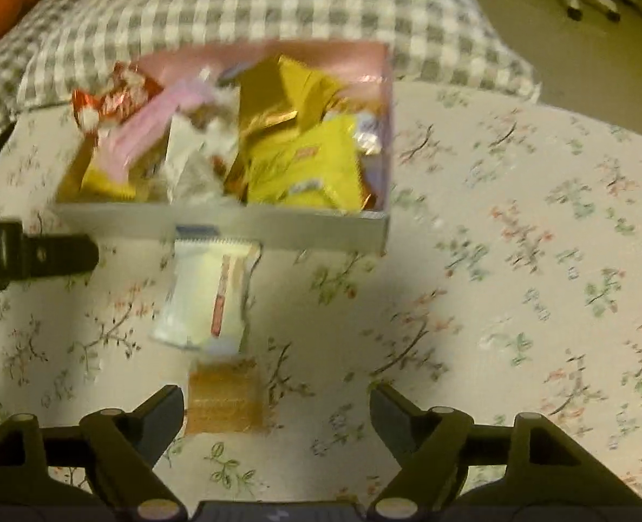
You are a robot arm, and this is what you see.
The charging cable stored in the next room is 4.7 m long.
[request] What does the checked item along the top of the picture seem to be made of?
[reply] It seems to be made of woven fabric.
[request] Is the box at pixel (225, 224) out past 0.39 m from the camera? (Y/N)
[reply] N
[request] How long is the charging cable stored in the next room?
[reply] 4.7 m
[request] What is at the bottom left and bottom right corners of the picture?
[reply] Black gripper jaws
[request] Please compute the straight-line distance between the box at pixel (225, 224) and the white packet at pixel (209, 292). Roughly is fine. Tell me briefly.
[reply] Best guess: 0.05 m.
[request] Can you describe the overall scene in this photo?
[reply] An open box full of wrapped items sits on a surface covered with flowery fabric, with two more small packets lying in front of it. Dark gripper jaws reach in from the bottom edge, and a checked cushion or cloth is visible behind.
